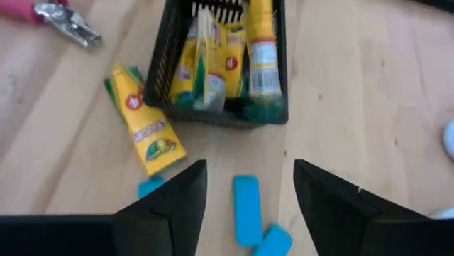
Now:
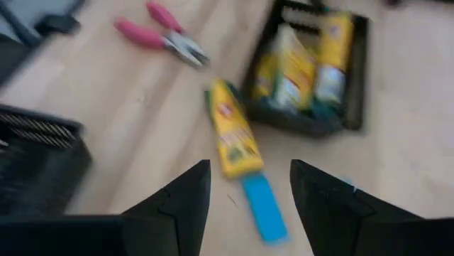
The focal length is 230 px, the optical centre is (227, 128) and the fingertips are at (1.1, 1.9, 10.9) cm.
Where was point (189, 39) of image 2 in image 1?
[73, 13]
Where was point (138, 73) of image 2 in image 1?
[3, 54]
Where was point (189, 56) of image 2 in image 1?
[73, 34]
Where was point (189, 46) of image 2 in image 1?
[74, 22]
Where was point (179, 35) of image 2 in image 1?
[58, 8]
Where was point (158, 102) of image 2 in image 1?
[34, 92]
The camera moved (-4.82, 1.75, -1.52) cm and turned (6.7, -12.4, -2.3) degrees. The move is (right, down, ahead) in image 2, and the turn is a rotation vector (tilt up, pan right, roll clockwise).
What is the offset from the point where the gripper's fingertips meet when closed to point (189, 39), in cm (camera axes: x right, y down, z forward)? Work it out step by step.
Match in image 1: (73, 13)
Lens distortion: small
Corrected for the turn = (73, 13) rotated by (-6.7, 12.4, 2.3) degrees = (145, 51)
Shift in x = 145 − 189 = -44 px
Pixels from centre = 145 − 227 = -82 px
Depth = (focal length × move right − pixels from centre × move ahead) ÷ shift = (230 × (-4.82) − (-82) × (-1.52)) ÷ (-44) = (-1108.6 − 124.64) ÷ (-44) = -1233.24 ÷ (-44) = 28.0 cm
Right of the camera ≈ -4.8 cm
Down from the camera ≈ -10.9 cm
Offset = (right, down, depth) − fingertips = (-4.8, -10.9, 28.0) − (1.1, 1.9, 10.9) = (-5.9, -12.8, 17.1) cm
If I closed now, would that point be between the fingertips? no
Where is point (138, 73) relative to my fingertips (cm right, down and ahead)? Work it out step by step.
Match in image 1: (3, 54)
Lens distortion: small
Corrected for the turn = (3, 54) rotated by (-6.7, 12.4, 2.3) degrees = (91, 85)
Shift in x = 91 − 138 = -47 px
Pixels from centre = 91 − 227 = -136 px
Depth = (focal length × move right − pixels from centre × move ahead) ÷ shift = (230 × (-4.82) − (-136) × (-1.52)) ÷ (-47) = (-1108.6 − 206.72) ÷ (-47) = -1315.32 ÷ (-47) = 28.0 cm
Right of the camera = (x − centre x) × depth ÷ focal length = (138 − 227) × 28.0 ÷ 230 = -10.8 cm
Down from the camera = (y − centre y) × depth ÷ focal length = (73 − 128) × 28.0 ÷ 230 = -6.7 cm
Offset = (right, down, depth) − fingertips = (-10.8, -6.7, 28.0) − (1.1, 1.9, 10.9) = (-11.9, -8.6, 17.1) cm
If I closed now, would that point be between the fingertips? no
